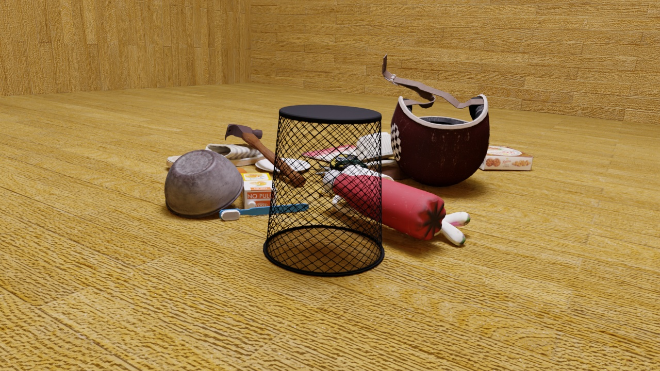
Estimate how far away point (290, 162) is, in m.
1.17
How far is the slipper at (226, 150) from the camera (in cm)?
118.5
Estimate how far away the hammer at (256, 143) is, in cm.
113.8
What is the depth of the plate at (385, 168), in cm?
118.3
